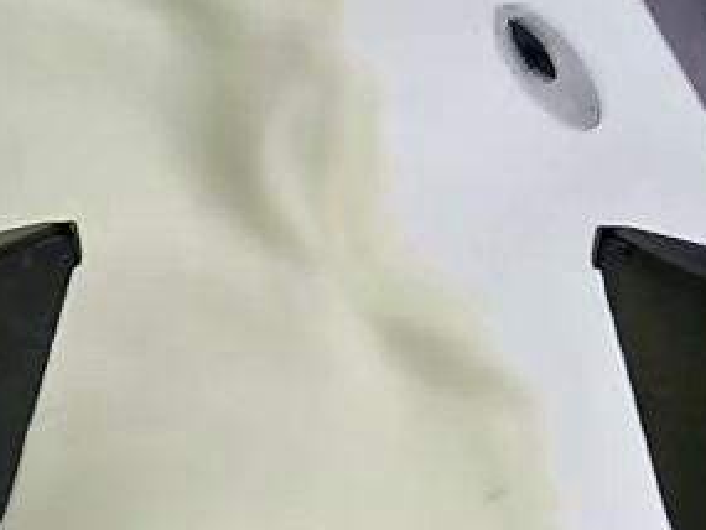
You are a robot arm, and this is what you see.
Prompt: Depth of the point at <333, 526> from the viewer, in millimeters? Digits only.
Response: 154

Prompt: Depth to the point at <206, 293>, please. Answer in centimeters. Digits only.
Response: 15.8

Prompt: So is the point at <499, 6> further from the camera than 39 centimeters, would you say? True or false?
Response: False

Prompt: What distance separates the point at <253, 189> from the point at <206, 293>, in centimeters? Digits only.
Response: 2.9

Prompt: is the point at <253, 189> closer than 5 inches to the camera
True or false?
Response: False

